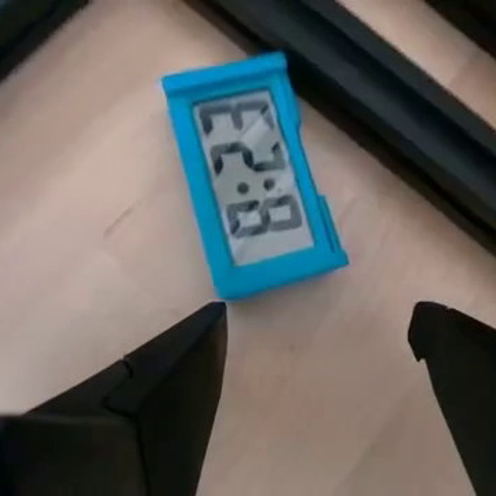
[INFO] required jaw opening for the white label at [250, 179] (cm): 2.1
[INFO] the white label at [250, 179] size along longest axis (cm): 4.5
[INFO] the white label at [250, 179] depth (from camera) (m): 0.119
